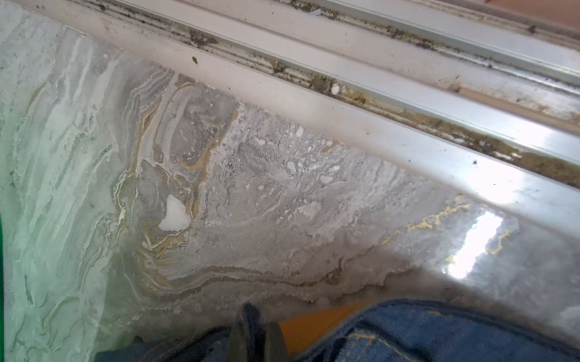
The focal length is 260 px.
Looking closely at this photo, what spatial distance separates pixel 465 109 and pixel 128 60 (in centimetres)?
16.6

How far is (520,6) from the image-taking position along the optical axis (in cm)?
14.7

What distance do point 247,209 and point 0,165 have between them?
17.9 centimetres

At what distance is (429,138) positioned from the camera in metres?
0.14

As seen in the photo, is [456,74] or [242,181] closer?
[242,181]

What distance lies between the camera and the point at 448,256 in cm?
12.5

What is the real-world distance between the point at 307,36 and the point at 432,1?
0.213 feet

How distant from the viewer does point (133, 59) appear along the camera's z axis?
0.422 feet

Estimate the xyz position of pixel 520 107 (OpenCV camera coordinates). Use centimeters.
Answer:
(11.3, -3.4, 15.3)

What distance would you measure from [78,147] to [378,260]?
6.97 inches

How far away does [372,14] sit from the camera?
0.518ft

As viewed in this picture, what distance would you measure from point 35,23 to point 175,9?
8.2 cm

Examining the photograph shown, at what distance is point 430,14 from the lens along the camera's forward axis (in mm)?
155

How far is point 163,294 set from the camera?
0.491 feet

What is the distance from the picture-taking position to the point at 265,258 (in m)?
0.14

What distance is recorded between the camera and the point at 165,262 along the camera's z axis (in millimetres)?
146

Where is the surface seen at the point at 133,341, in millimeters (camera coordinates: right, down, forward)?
(-104, 101, 157)

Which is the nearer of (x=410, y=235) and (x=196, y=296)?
(x=410, y=235)

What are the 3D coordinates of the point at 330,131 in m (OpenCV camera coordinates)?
(0.019, -0.023, 0.138)

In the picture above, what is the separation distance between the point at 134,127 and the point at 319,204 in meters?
0.11

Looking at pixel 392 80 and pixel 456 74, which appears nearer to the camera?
pixel 392 80
